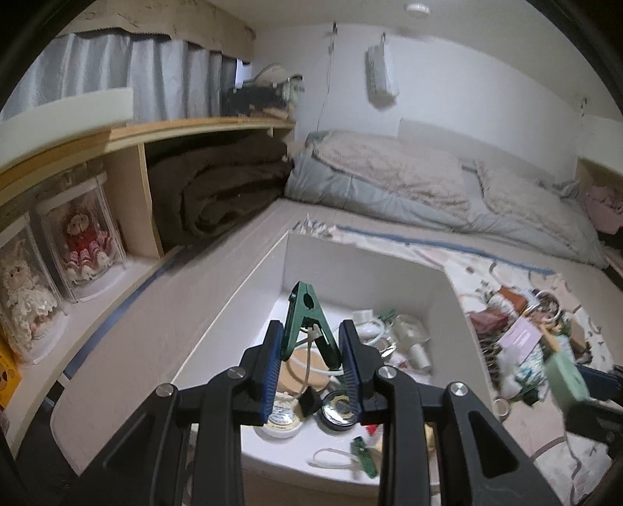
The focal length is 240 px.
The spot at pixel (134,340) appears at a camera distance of 29.5 cm.
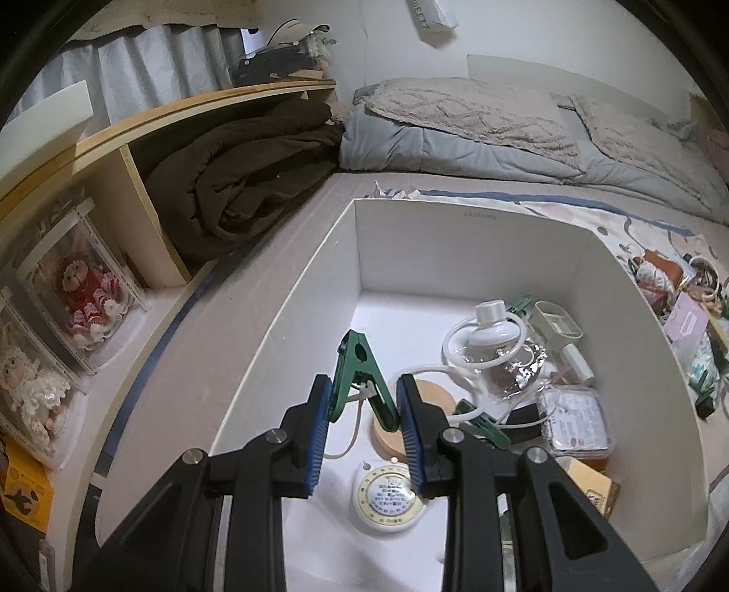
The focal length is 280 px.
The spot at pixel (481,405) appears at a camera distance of 21.0 cm.
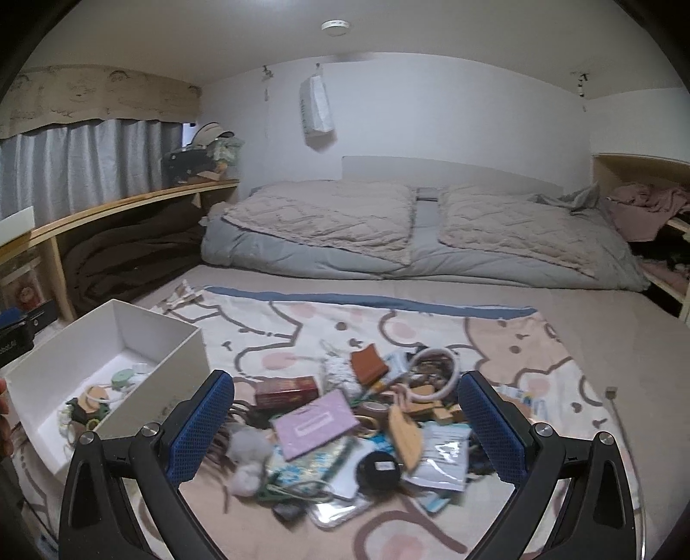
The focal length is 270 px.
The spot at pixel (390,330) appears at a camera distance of 52.0 cm.
